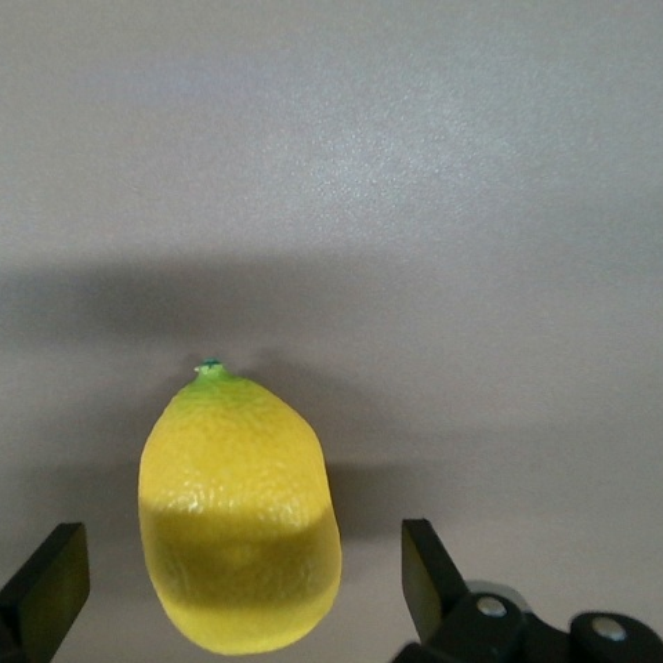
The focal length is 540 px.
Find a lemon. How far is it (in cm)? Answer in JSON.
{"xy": [239, 531], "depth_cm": 14.0}
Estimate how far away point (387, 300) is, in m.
0.186
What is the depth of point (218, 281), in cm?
18.5
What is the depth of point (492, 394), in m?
0.192
